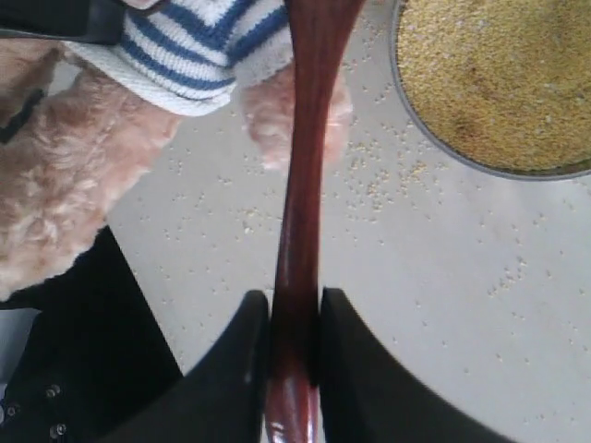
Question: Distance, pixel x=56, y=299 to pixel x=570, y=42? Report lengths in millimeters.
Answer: 396

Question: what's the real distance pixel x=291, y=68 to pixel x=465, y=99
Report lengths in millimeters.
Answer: 103

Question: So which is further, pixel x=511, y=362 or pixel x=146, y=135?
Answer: pixel x=511, y=362

